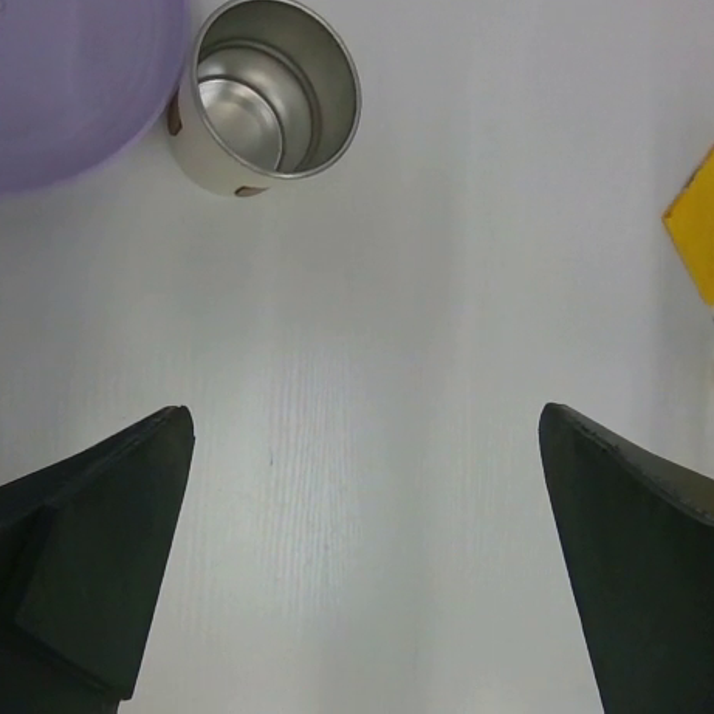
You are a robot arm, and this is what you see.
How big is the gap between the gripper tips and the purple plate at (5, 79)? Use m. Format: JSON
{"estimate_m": 0.255}
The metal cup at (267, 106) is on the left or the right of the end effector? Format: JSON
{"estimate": "left"}
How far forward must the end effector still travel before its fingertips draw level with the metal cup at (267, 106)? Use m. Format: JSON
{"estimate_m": 0.238}
